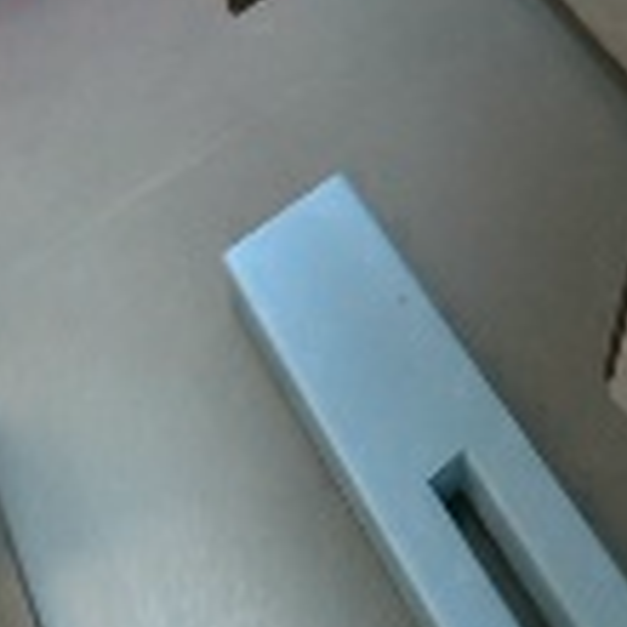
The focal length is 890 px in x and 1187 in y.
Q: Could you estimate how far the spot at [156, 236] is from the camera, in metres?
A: 0.272 metres
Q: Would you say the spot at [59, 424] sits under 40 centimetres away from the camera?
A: yes
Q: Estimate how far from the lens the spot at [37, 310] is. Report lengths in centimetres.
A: 26.4 centimetres
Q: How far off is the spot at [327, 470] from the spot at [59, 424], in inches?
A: 2.9 inches
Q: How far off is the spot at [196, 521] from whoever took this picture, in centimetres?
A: 22.8 centimetres
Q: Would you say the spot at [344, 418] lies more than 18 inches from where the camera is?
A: no
